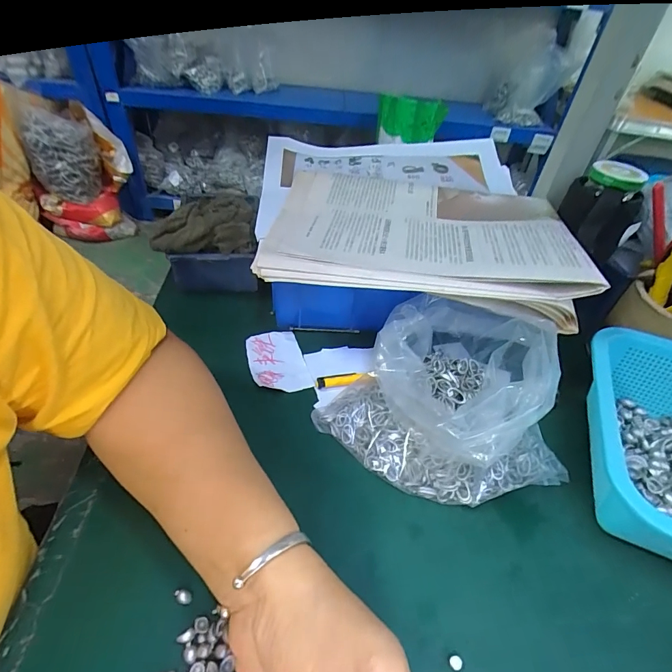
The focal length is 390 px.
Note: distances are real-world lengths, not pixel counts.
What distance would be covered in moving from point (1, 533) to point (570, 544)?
1.173ft

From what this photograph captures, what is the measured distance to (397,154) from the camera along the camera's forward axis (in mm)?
507

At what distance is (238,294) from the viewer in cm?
44.5

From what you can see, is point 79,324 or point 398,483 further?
point 398,483

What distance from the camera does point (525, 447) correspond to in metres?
0.315

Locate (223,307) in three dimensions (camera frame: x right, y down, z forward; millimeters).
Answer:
(-129, -33, 449)

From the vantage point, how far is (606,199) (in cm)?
36.0

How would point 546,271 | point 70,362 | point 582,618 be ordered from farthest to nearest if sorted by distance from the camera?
1. point 546,271
2. point 582,618
3. point 70,362

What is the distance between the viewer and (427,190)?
1.416 ft

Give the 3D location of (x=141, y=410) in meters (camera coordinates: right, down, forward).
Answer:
(-0.122, 0.046, 0.245)

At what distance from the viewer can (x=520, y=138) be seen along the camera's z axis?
150.0 centimetres

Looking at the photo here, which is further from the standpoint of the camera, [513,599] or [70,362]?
[513,599]

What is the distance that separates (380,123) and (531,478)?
1170 mm

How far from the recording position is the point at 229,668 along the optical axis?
21.6 cm

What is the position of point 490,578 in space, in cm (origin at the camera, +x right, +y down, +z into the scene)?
(10.4, 16.4, 26.3)

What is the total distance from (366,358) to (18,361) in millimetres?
274

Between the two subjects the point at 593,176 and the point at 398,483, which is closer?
the point at 398,483

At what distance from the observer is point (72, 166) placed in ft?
6.265

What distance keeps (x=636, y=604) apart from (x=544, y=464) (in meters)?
0.098

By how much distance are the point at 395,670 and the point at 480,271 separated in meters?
0.264

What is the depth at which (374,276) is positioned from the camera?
0.315m

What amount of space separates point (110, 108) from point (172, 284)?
2.138 m

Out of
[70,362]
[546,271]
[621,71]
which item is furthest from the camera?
[621,71]
